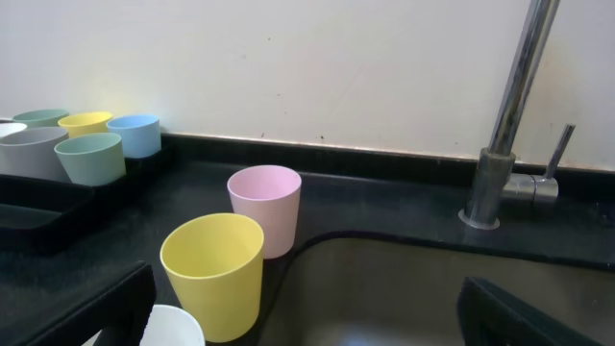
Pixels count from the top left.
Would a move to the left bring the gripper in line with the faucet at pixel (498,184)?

No.

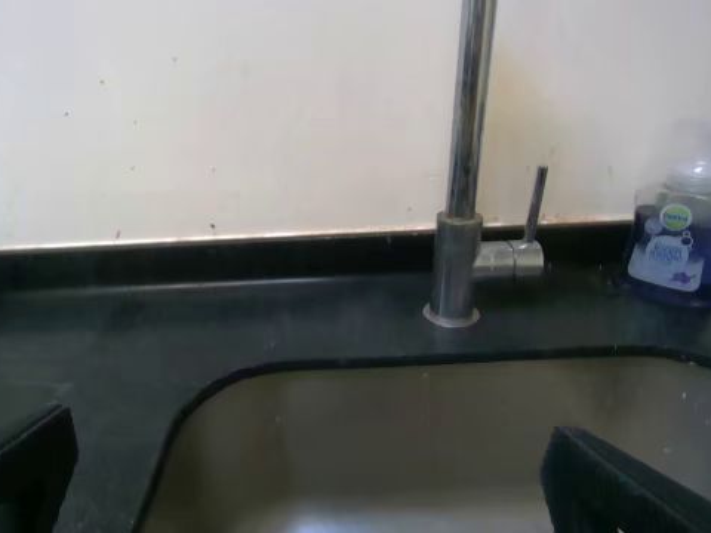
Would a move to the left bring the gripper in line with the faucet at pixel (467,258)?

No.

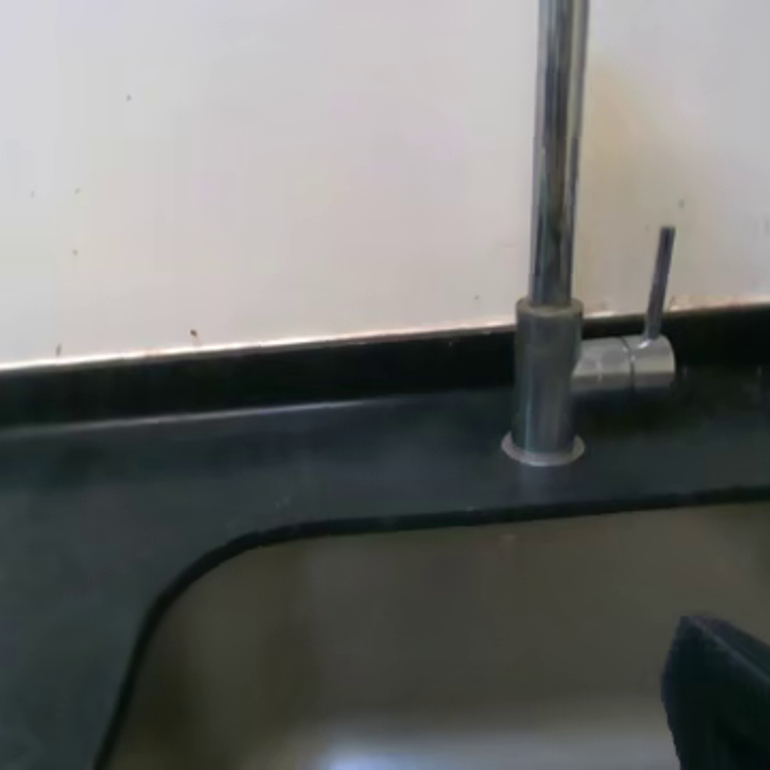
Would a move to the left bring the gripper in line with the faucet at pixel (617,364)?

No.

